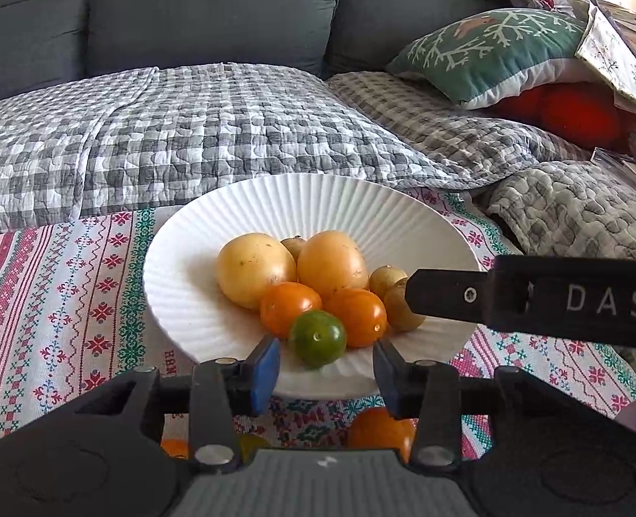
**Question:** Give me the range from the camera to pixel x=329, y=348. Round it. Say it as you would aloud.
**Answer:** Seventeen centimetres.

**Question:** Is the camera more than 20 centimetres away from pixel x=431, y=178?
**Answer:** Yes.

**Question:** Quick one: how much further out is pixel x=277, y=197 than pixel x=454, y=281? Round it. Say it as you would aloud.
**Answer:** Twenty centimetres.

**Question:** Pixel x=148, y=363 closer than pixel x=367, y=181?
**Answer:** Yes.

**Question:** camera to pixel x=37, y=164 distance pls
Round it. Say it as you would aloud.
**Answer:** Twenty-eight centimetres.

